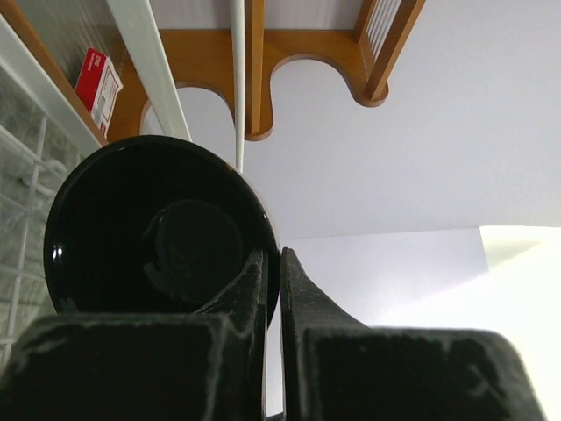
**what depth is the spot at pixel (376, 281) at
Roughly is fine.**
0.98 meters

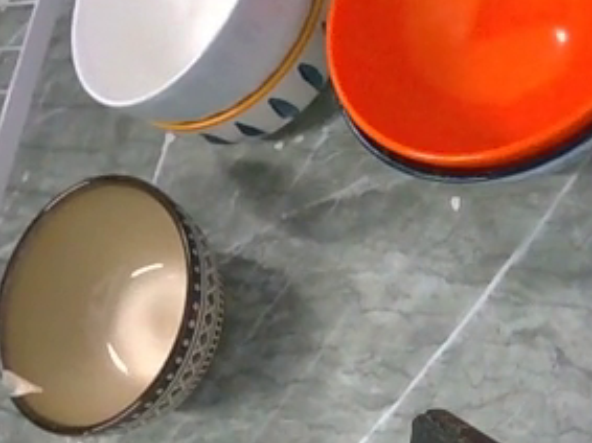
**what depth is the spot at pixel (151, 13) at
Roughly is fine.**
0.35 meters

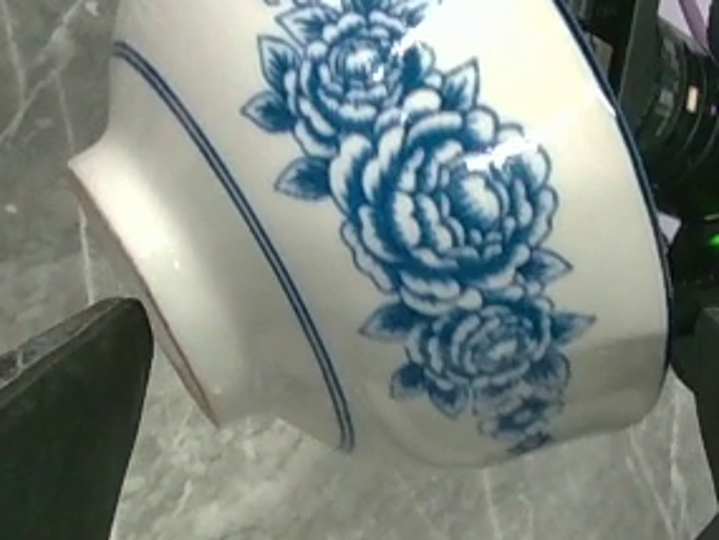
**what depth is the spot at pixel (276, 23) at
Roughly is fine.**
0.12 meters

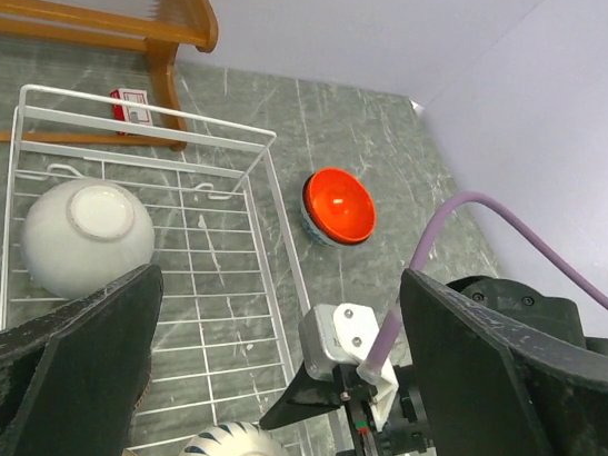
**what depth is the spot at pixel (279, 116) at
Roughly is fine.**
0.73 meters

